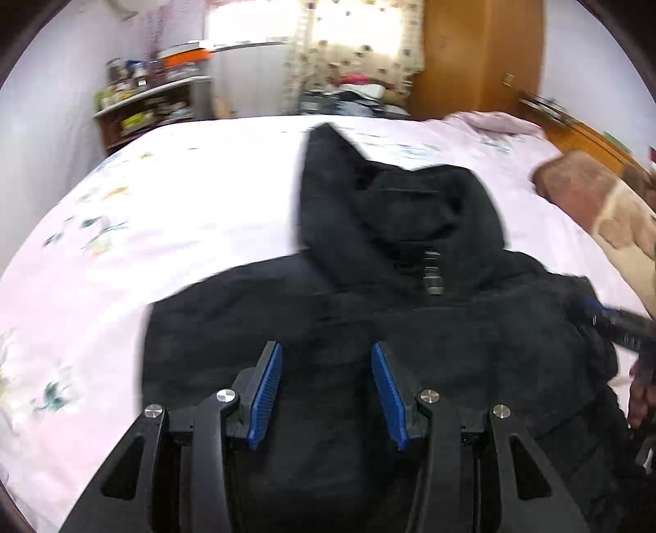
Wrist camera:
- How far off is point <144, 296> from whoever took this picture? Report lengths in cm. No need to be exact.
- Close to 20 cm.
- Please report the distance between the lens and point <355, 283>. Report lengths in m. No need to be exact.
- 0.19 m from the camera.
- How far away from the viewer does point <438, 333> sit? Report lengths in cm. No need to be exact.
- Its depth is about 13 cm.
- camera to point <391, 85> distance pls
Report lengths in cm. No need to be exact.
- It's about 126 cm away.
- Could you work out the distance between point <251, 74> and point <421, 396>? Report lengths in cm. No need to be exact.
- The distance is about 186 cm.
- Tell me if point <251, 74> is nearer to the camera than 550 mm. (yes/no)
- no
